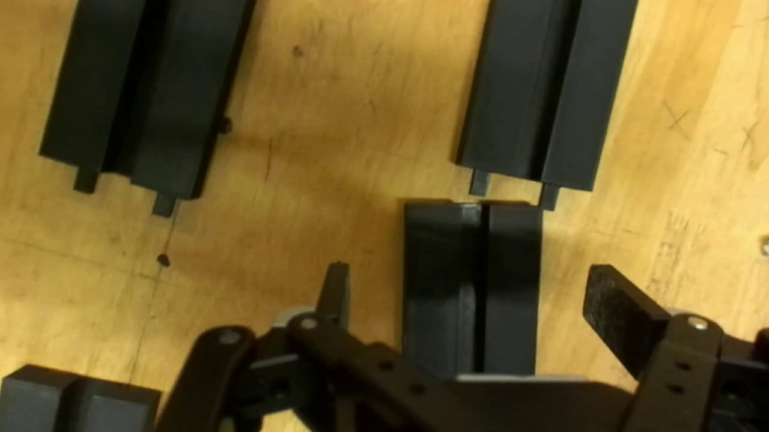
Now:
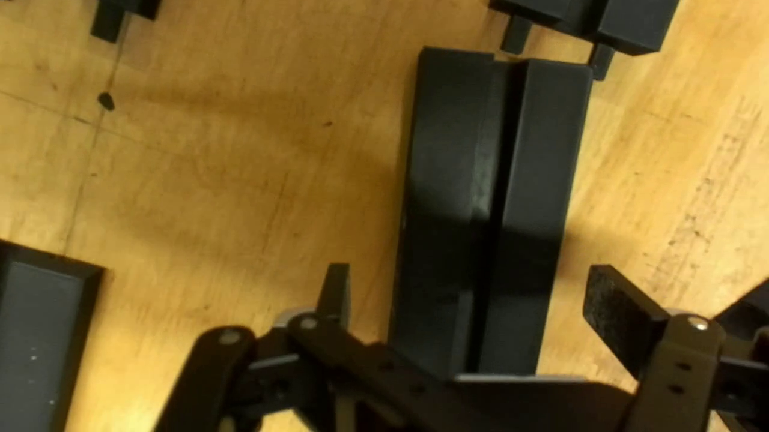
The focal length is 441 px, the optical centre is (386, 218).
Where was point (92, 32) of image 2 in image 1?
[153, 212]
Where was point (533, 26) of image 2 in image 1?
[492, 175]
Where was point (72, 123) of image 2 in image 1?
[138, 279]
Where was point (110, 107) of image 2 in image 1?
[167, 264]
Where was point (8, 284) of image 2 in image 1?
[88, 414]
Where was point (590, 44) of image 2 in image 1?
[539, 184]
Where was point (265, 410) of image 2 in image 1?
on the gripper
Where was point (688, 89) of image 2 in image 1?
[625, 210]
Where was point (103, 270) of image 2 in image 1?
[161, 393]
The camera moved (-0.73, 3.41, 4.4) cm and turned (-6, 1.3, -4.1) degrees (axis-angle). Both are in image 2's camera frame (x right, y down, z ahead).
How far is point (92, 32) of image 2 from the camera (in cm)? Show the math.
Match in image 1: (153, 212)
Lens distortion: small
With the camera's turn undone = (153, 212) rotated by (6, -1.3, 4.1) degrees = (141, 148)
Disparity in y = 148 - 32 = 116 px
Pixels from centre = 148 - 218 = -70 px
Depth = (focal length · move down - pixels from centre · move ahead) / disparity = (441 · 3.41 - (-70) · 4.4) / 116 = (1503.81 - (-308)) / 116 = 1811.81 / 116 = 15.6 cm
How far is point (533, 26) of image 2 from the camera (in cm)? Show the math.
Match in image 1: (492, 175)
Lens distortion: small
With the camera's turn undone = (492, 175) rotated by (6, -1.3, 4.1) degrees = (487, 136)
Disparity in y = 136 - 26 = 110 px
Pixels from centre = 136 - 218 = -82 px
Depth = (focal length · move down - pixels from centre · move ahead) / disparity = (441 · 3.41 - (-82) · 4.4) / 110 = (1503.81 - (-360.8)) / 110 = 1864.61 / 110 = 17.0 cm
